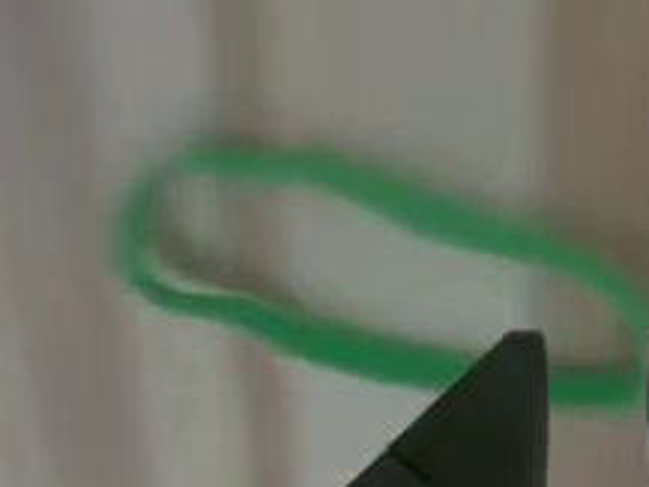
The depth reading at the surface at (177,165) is 14 centimetres.
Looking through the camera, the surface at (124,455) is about 17 centimetres away.
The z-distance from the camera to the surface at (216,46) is 13 centimetres.
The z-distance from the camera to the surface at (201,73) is 13 centimetres.
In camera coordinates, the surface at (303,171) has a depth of 13 centimetres.
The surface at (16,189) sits 15 centimetres from the camera.
